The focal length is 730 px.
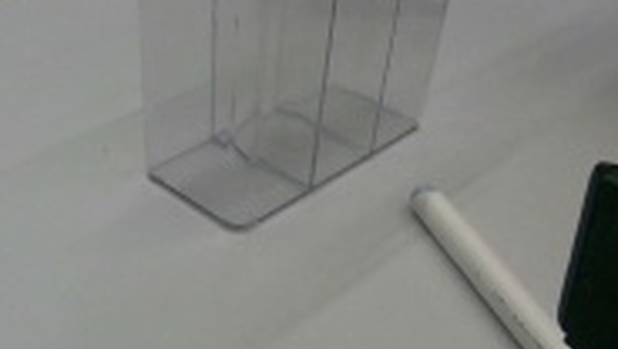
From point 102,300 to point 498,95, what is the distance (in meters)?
0.245

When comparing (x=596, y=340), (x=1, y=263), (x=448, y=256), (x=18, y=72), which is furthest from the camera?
(x=18, y=72)

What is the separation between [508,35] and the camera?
0.470m

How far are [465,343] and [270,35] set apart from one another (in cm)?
12.0

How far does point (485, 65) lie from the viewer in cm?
43.2

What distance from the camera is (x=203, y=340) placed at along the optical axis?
0.237 metres

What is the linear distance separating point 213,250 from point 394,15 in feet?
0.382

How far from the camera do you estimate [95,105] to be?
0.362 m

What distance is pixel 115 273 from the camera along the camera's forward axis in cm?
26.0

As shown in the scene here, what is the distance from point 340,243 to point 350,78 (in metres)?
0.065

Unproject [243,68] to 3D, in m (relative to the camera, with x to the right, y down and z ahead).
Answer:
(-0.023, -0.036, 0.251)

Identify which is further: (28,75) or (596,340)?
(28,75)

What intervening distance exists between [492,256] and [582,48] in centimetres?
23.4

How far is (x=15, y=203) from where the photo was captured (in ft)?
0.949

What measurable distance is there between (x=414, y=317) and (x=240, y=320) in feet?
0.197

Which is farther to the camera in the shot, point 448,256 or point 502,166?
point 502,166

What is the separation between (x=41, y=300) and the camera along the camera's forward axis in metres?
0.244

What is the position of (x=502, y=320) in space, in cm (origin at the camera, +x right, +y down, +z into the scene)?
(6.3, 4.9, 25.5)

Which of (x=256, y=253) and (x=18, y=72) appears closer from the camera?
(x=256, y=253)

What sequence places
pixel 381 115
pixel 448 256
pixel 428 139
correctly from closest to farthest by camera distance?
1. pixel 448 256
2. pixel 381 115
3. pixel 428 139

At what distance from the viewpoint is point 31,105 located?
1.172 ft

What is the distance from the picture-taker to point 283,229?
292 mm

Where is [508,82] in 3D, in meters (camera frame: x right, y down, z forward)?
(0.104, -0.048, 0.418)
